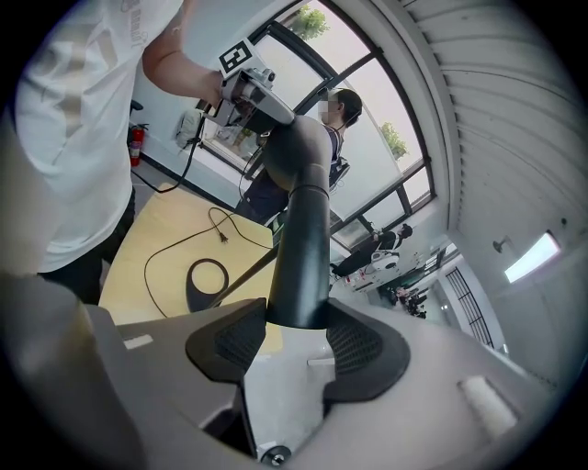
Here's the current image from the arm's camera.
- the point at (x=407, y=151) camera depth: 60.3 in
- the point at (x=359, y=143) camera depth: 58.4 in
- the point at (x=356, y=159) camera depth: 64.1 in
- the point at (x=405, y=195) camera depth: 78.7 in
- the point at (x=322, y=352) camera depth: 53.4 in
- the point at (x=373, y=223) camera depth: 97.2 in
